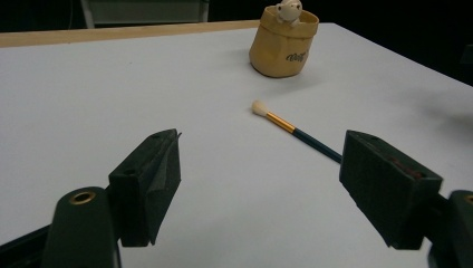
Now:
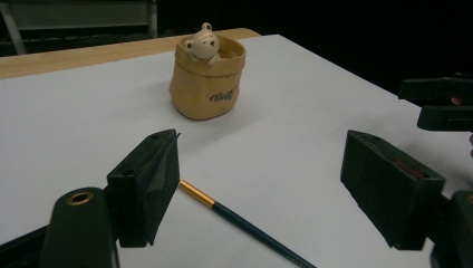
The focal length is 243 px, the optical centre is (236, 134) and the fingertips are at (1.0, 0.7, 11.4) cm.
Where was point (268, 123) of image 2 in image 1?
[331, 86]
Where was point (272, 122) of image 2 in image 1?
[335, 86]
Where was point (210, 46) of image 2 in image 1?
[296, 9]
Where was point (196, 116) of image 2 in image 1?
[272, 74]
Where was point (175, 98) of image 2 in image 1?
[255, 59]
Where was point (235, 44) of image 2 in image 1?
[309, 15]
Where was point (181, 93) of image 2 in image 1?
[261, 53]
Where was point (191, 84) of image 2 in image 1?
[273, 44]
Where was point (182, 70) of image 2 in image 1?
[266, 33]
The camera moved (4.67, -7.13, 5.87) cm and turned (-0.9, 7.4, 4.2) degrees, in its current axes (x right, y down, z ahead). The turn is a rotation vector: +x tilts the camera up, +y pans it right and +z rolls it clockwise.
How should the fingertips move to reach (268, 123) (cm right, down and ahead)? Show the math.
Match in image 1: (331, 86)
Lens distortion: small
Without the rotation = (331, 86) rotated by (0.9, -7.4, -4.2) degrees = (293, 79)
Parallax in y = 79 − 123 = -44 px
Pixels from centre = 79 − 134 = -55 px
Depth = (focal length × move down − pixels from centre × move ahead) ÷ parallax = (243 × (-7.13) − (-55) × 5.87) ÷ (-44) = (-1732.59 − (-322.85)) ÷ (-44) = -1409.74 ÷ (-44) = 32.0 cm
Right of the camera = (x − centre x) × depth ÷ focal length = (268 − 236) × 32.0 ÷ 243 = 4.2 cm
Down from the camera = (y − centre y) × depth ÷ focal length = (123 − 134) × 32.0 ÷ 243 = -1.4 cm
From the fingertips = (right, down, depth) − fingertips = (4.2, -1.4, 32.0) − (1.0, 0.7, 11.4) = (3.2, -2.1, 20.6) cm
Between the fingers? no
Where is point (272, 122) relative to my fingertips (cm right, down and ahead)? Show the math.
Match in image 1: (335, 86)
Lens distortion: small
Without the rotation = (335, 86) rotated by (0.9, -7.4, -4.2) degrees = (297, 78)
Parallax in y = 78 − 122 = -44 px
Pixels from centre = 78 − 134 = -56 px
Depth = (focal length × move down − pixels from centre × move ahead) ÷ parallax = (243 × (-7.13) − (-56) × 5.87) ÷ (-44) = (-1732.59 − (-328.72)) ÷ (-44) = -1403.87 ÷ (-44) = 31.9 cm
Right of the camera = (x − centre x) × depth ÷ focal length = (272 − 236) × 31.9 ÷ 243 = 4.7 cm
Down from the camera = (y − centre y) × depth ÷ focal length = (122 − 134) × 31.9 ÷ 243 = -1.6 cm
From the fingertips = (right, down, depth) − fingertips = (4.7, -1.6, 31.9) − (1.0, 0.7, 11.4) = (3.7, -2.3, 20.5) cm
Between the fingers? no
